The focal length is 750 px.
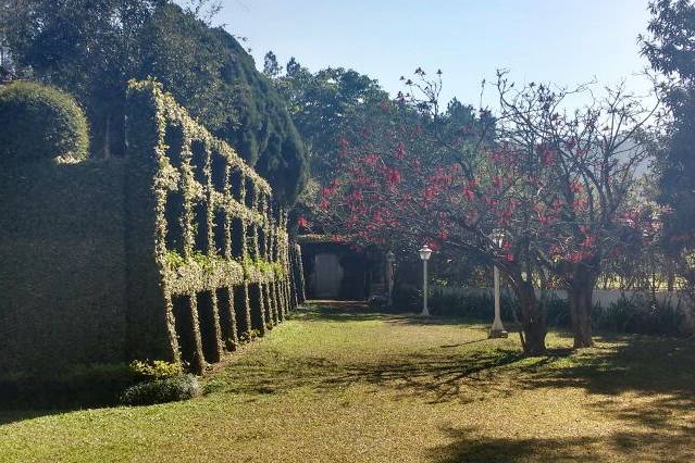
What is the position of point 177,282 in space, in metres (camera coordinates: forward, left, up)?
(11.43, 2.58, -0.77)

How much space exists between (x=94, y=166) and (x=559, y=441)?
7212mm

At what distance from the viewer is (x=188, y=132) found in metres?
13.1

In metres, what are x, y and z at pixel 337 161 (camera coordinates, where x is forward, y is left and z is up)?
(27.60, 0.36, 2.58)

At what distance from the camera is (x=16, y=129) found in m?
10.3

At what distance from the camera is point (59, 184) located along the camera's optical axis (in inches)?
413

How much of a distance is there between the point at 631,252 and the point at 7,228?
13.4 metres

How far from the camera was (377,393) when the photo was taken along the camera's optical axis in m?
10.4

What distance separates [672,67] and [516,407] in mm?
10606

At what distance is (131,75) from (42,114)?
30.9 ft

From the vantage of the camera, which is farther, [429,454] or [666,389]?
[666,389]

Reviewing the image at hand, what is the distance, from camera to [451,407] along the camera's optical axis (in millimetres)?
9375

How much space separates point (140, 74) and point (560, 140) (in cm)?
1056

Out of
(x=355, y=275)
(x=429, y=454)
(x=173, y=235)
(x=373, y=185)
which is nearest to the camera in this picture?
(x=429, y=454)

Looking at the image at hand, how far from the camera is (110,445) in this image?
23.7 ft

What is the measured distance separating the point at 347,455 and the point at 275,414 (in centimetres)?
240

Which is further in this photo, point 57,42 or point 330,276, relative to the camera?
point 330,276

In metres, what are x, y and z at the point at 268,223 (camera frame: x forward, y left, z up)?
(24.46, 2.59, 0.27)

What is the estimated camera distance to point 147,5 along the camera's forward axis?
19.7 metres

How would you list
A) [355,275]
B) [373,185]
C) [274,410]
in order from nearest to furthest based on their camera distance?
1. [274,410]
2. [373,185]
3. [355,275]

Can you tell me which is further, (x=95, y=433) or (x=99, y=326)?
(x=99, y=326)

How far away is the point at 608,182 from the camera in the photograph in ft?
54.6

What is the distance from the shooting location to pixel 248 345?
1758 cm
